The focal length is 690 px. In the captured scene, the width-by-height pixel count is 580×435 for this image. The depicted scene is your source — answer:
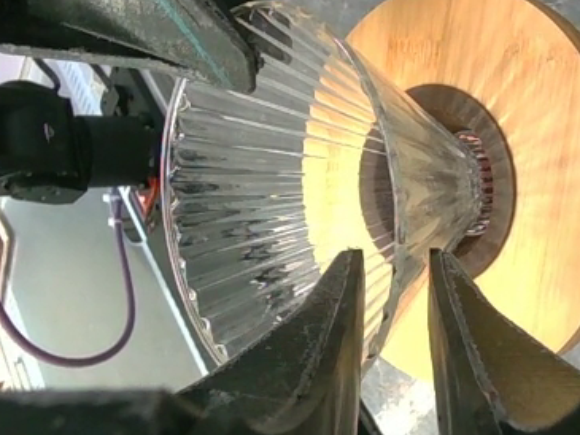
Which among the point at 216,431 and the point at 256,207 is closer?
the point at 216,431

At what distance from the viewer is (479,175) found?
182mm

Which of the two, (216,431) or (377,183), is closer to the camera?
(216,431)

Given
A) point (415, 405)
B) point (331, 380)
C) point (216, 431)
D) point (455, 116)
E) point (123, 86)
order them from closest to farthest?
point (216, 431), point (331, 380), point (455, 116), point (415, 405), point (123, 86)

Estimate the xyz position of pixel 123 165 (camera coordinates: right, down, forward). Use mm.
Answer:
(-137, -44, 608)

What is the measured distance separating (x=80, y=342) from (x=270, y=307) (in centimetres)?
66.6

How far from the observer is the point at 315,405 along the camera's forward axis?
0.236ft

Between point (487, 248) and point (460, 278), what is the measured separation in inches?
2.63

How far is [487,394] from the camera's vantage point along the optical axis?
0.236 feet

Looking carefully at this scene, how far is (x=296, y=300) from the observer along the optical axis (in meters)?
0.21

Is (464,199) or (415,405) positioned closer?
(464,199)

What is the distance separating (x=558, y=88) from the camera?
16.3 centimetres

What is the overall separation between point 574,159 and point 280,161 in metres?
0.09

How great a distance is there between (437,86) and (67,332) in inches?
29.07

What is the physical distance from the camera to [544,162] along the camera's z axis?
0.551ft

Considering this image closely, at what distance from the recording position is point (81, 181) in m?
0.58

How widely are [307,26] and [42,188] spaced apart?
1.412ft

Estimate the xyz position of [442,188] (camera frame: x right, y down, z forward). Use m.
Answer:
(0.038, -0.007, 0.165)

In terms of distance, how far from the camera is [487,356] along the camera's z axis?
3.38 inches

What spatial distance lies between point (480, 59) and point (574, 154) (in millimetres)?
40

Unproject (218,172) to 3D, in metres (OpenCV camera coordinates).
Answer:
(-0.020, -0.014, 0.211)

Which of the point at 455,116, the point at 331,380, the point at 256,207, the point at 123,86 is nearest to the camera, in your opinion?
the point at 331,380

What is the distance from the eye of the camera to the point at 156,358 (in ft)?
2.20
